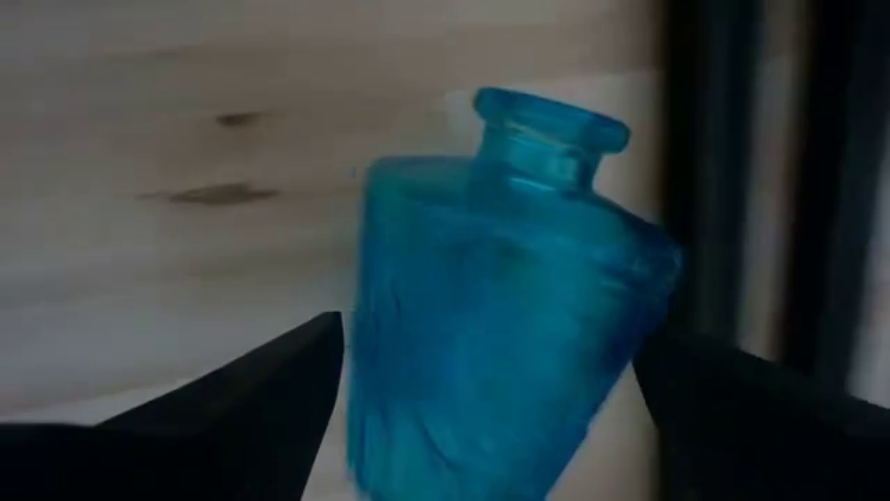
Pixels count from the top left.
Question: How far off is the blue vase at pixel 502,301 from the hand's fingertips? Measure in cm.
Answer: about 1.3 cm

